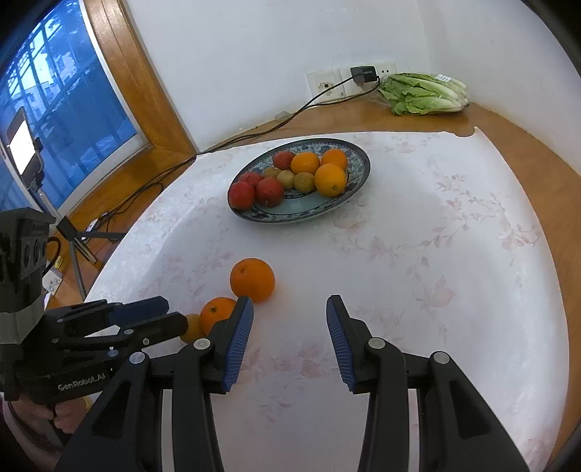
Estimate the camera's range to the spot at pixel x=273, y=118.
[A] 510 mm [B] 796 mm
[A]
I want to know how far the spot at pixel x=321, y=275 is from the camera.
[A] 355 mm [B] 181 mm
[B]
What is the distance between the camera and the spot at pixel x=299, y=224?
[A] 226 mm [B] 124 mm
[A]
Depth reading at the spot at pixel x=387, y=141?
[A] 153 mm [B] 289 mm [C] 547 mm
[B]
